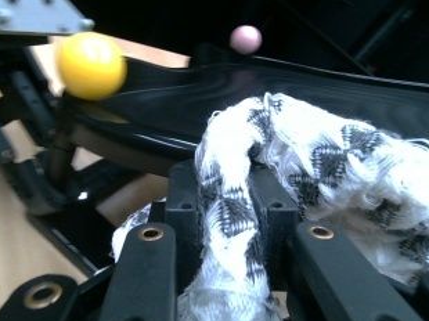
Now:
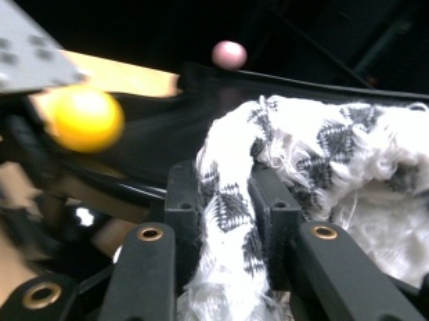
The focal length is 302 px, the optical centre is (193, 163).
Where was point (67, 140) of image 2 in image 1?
[70, 86]
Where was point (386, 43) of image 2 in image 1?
[387, 32]
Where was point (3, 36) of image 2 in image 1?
out of view
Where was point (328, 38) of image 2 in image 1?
[329, 24]
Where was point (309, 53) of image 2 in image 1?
[310, 38]
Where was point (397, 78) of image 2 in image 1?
[397, 67]
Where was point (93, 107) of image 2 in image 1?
[98, 51]
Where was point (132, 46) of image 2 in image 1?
[130, 27]
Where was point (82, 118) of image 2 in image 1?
[87, 62]
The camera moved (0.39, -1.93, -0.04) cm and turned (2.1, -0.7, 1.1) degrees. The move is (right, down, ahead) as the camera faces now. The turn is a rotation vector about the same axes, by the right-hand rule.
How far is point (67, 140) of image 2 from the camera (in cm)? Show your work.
In image 1: (70, 86)
Lens distortion: small
Without the rotation = (70, 86) rotated by (-2.1, 0.7, -1.1) degrees = (74, 100)
Shift in y = 100 − 140 = -40 px
Pixels from centre = 100 − 163 = -63 px
Depth = (focal length × move down − pixels from centre × move ahead) / shift = (302 × (-1.93) − (-63) × (-0.04)) / (-40) = (-582.86 − 2.52) / (-40) = -585.38 / (-40) = 14.6 cm
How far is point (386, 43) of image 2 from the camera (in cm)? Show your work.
In image 1: (387, 32)
Lens distortion: small
Without the rotation = (387, 32) rotated by (-2.1, 0.7, -1.1) degrees = (387, 40)
Shift in y = 40 − 43 = -3 px, too small to triangulate
Depth by eye ≈ 167.3 cm
